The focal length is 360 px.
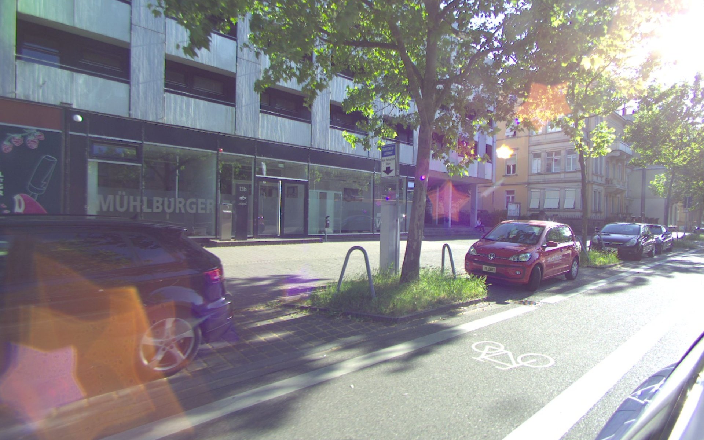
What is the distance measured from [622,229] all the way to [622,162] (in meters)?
40.4

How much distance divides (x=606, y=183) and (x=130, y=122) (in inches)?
1799

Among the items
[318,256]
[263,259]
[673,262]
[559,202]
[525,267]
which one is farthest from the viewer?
[559,202]

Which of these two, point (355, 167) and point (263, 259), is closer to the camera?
point (263, 259)

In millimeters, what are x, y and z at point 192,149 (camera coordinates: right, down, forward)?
(-5525, -2270, 12966)

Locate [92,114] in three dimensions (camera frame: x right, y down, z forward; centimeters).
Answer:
(-755, -289, 1081)

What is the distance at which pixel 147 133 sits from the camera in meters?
11.7

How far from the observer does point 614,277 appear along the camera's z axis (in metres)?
9.67

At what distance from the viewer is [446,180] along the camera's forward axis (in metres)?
29.0

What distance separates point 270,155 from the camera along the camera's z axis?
14.6 m

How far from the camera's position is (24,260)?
280 cm

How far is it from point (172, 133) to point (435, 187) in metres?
26.5

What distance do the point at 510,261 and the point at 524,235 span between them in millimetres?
2334

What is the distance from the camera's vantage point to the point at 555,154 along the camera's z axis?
132ft

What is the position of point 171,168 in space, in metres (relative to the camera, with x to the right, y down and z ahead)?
(-8.55, -2.24, 17.73)

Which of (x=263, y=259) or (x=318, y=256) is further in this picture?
(x=318, y=256)

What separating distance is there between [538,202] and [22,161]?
138 feet

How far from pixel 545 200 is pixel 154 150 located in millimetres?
38486

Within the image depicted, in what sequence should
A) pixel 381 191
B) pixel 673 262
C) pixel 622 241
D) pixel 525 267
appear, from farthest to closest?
pixel 381 191 > pixel 622 241 > pixel 673 262 > pixel 525 267

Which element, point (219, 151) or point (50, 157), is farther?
point (219, 151)

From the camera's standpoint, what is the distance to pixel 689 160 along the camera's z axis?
22.6 meters

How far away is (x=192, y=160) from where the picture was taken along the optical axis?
1528 cm

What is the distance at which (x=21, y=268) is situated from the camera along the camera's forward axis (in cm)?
276
